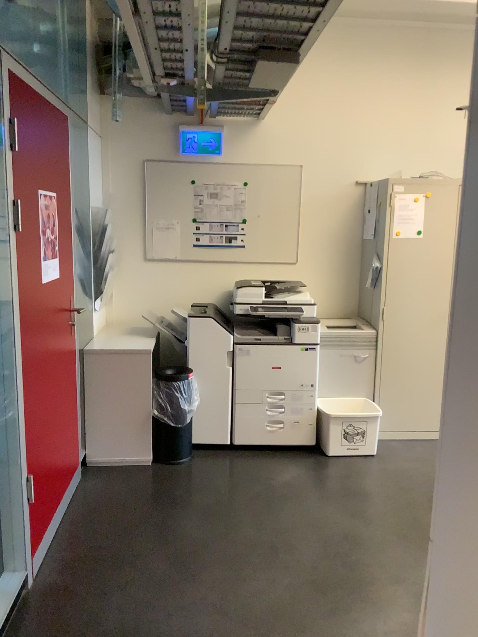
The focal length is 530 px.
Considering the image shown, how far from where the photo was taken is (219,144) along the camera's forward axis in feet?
13.0

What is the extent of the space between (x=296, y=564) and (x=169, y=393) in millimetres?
1336

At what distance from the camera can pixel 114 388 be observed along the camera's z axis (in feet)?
11.0

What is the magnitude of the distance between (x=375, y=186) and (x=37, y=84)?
8.67 feet

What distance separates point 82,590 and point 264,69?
2.53m

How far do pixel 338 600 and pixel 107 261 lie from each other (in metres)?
2.63

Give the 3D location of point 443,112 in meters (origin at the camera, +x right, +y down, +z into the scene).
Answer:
(1.58, -1.54, 4.07)

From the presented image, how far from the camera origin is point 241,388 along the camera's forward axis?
3602 mm

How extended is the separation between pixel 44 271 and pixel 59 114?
835 millimetres

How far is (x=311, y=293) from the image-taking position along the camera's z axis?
4.22m

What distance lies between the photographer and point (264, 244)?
4.13m

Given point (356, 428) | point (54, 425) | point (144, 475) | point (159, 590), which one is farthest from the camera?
point (356, 428)

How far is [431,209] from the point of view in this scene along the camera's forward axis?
3699 millimetres

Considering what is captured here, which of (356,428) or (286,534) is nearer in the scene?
(286,534)

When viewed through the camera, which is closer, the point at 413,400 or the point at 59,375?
the point at 59,375

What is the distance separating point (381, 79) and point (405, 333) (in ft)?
6.32

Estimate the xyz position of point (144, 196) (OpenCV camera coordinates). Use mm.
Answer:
(-709, -871, 4008)

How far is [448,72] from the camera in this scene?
158 inches

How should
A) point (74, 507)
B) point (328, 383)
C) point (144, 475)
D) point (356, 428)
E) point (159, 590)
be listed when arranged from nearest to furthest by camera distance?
point (159, 590) < point (74, 507) < point (144, 475) < point (356, 428) < point (328, 383)

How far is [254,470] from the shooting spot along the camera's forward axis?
3389 millimetres

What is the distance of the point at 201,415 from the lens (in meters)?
3.65

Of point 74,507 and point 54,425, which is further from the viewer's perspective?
point 74,507

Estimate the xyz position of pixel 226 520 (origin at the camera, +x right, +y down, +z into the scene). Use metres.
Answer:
(-0.06, 1.10, 2.79)
